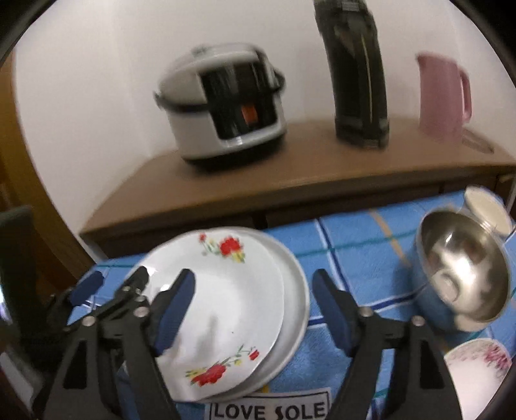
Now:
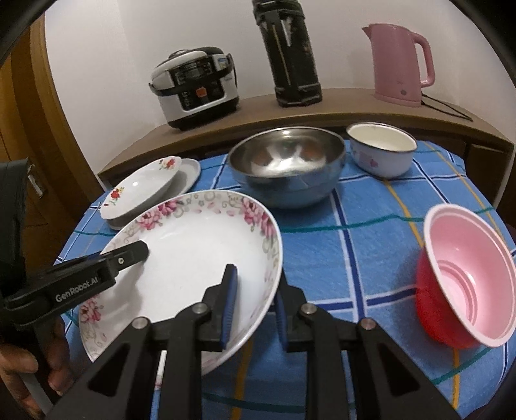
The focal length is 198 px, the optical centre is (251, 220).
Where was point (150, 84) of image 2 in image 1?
[156, 94]
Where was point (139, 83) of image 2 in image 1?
[127, 101]
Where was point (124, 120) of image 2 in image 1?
[109, 151]
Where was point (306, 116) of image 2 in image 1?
[404, 169]
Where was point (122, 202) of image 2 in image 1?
hidden
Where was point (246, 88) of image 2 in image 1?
hidden
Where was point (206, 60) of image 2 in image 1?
[258, 67]
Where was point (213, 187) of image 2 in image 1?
hidden
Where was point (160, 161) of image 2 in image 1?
[201, 236]
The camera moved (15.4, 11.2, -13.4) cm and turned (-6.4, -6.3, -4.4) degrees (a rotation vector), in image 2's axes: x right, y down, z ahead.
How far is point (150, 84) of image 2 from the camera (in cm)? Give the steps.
Match in image 1: (156, 94)
Lens distortion: too large to triangulate
Depth by eye ≈ 37.8 cm
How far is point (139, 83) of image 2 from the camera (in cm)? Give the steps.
Match in image 1: (127, 101)
Lens distortion: too large to triangulate
Depth by eye ≈ 59.3 cm
